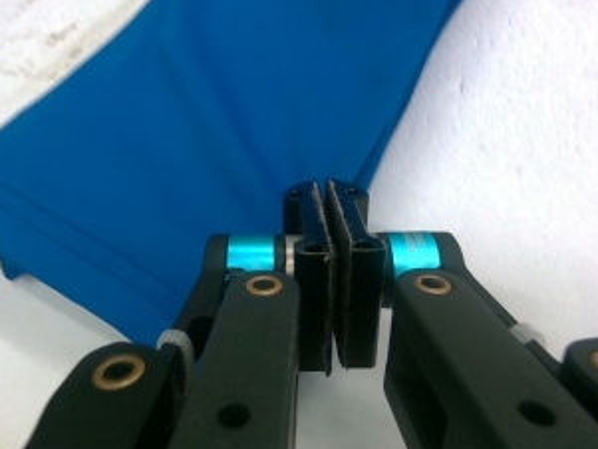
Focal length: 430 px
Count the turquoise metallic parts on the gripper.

There are two turquoise metallic parts.

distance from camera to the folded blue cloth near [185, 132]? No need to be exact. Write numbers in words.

Seven inches.

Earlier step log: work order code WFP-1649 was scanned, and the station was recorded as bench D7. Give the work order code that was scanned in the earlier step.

WFP-1649

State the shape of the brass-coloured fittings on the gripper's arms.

Round, like rings

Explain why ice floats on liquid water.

Ice floats because water expands as it freezes, making ice less dense than liquid water.

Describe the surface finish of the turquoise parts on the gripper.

They have a shiny, metallic finish.

